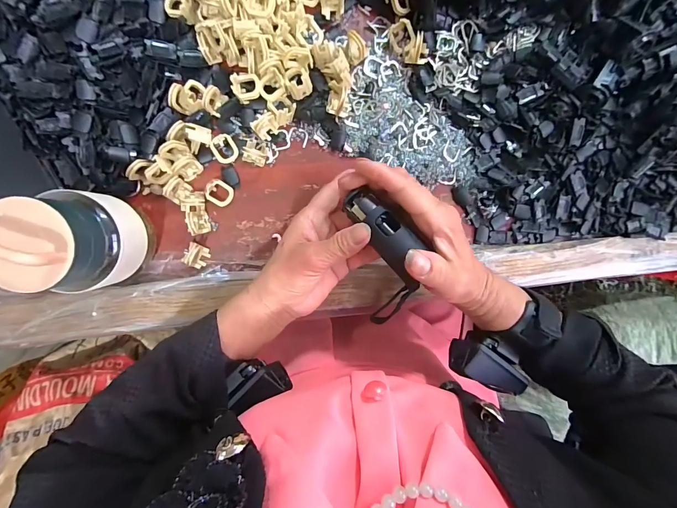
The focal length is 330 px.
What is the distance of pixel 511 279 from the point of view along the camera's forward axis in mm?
340

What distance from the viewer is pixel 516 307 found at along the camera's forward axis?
0.26m

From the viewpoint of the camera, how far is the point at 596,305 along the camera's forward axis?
0.40 m

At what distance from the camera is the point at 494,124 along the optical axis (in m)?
0.32

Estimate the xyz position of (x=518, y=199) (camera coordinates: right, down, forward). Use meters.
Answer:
(0.185, -0.056, 0.339)

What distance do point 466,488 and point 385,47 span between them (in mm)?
352

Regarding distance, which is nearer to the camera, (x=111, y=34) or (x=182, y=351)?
(x=182, y=351)

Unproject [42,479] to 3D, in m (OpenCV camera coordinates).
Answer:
(-0.193, 0.147, 0.215)

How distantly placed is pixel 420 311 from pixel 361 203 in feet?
0.83

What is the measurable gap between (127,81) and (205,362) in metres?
0.24

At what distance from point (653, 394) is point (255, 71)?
416 mm

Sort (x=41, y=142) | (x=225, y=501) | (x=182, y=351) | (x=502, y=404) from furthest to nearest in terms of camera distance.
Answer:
(x=502, y=404)
(x=41, y=142)
(x=182, y=351)
(x=225, y=501)

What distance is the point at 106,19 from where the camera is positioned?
0.27 meters

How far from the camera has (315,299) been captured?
0.27 meters

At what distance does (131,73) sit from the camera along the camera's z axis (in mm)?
279

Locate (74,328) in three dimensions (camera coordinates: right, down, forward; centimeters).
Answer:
(-24.4, 6.9, 30.4)

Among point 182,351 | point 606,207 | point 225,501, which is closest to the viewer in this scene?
point 225,501

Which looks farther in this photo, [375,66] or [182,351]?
[375,66]

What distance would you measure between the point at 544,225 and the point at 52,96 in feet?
1.49

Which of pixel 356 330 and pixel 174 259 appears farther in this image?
pixel 356 330

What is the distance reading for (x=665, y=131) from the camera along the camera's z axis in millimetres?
307

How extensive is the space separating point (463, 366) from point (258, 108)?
0.29 metres

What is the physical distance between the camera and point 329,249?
0.24 meters
